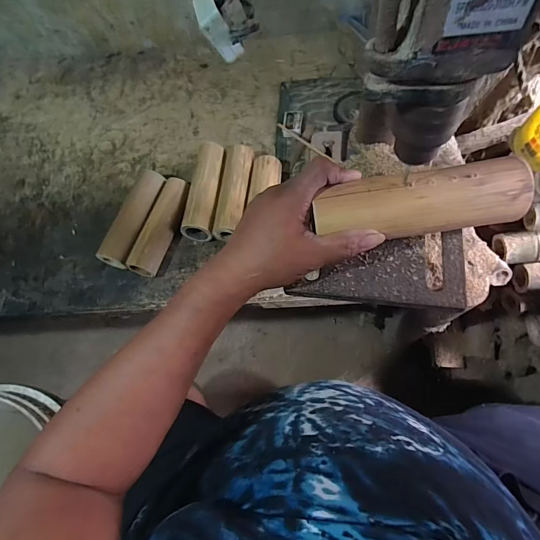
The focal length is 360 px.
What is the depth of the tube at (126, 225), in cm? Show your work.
Edges: (151, 170), (108, 265)
Actual size ≈ 18.7 cm
Size in pixels = √((151 − 108)² + (265 − 170)²) = 104 px
Distance = focal length × actual size / size in pixels = 360 × 18.7 / 104 = 64.7 cm
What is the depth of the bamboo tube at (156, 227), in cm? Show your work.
Edges: (184, 180), (137, 274)
Actual size ≈ 18.6 cm
Size in pixels = √((184 − 137)² + (274 − 180)²) = 105 px
Distance = focal length × actual size / size in pixels = 360 × 18.6 / 105 = 63.8 cm
